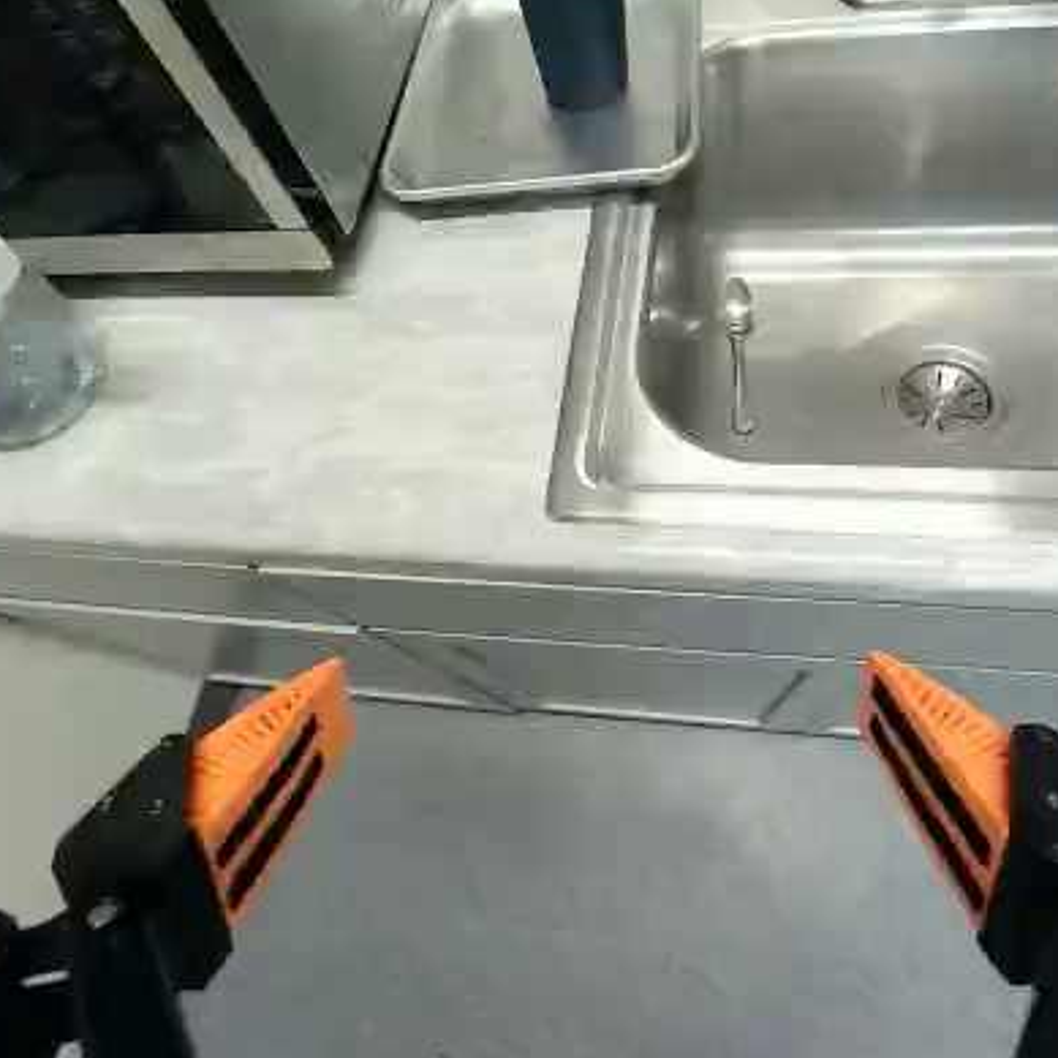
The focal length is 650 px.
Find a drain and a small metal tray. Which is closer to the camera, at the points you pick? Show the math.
Drain: at (945, 398), depth ≈ 61.0 cm
Small metal tray: at (480, 134), depth ≈ 51.2 cm
Comparison: 51.2 < 61.0
Closer to the camera: small metal tray
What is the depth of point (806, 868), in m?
1.026
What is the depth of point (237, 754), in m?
0.134
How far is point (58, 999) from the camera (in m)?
0.101
